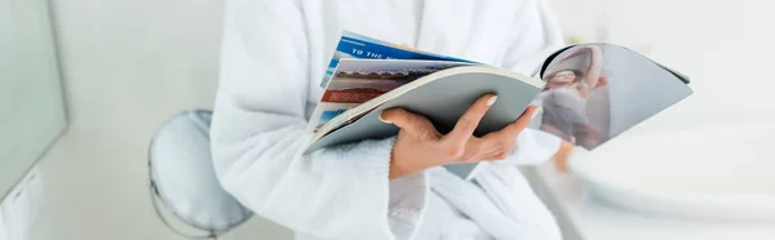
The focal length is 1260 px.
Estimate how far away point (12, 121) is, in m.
1.498
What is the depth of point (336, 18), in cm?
140.5
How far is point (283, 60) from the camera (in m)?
1.389
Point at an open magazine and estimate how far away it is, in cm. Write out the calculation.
Position in the image: (455, 84)
Opposite edges: (323, 94), (690, 92)
Size in the image = √((690 - 323)² + (94 - 92)²) = 367 px
Physical size ≈ 37.0 cm
Distance from the camera = focal length · physical size / size in the image = 1260 · 37.0 / 367 = 127.0 cm
